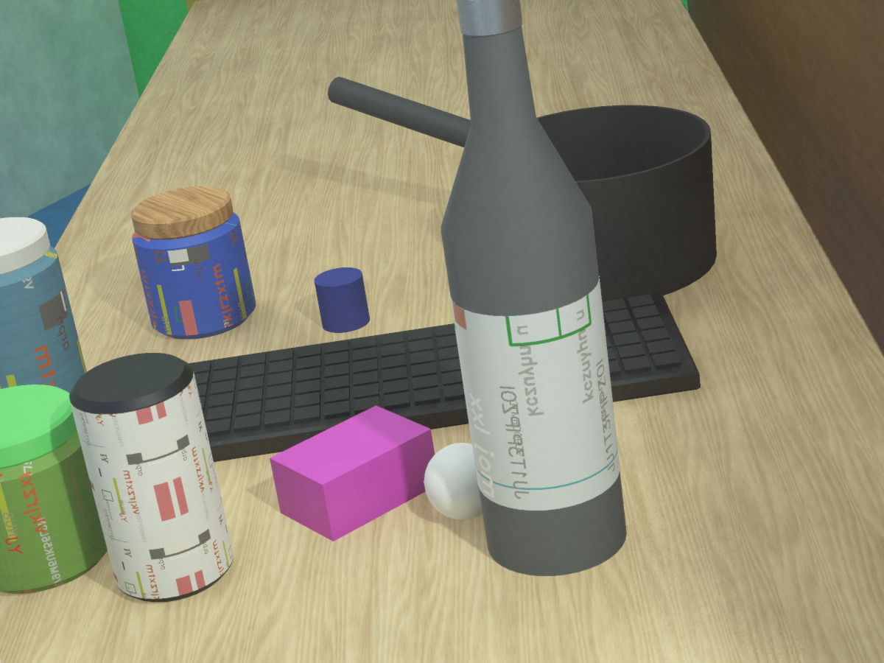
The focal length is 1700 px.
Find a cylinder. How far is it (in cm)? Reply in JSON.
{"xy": [342, 300], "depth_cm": 120.5}
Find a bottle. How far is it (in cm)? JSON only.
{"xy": [529, 321], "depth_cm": 82.8}
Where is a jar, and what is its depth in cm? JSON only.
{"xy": [192, 262], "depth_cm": 121.2}
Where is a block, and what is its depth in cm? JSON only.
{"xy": [353, 472], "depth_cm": 94.8}
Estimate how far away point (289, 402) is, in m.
1.083
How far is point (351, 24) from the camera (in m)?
2.067
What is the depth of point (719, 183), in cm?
138.7
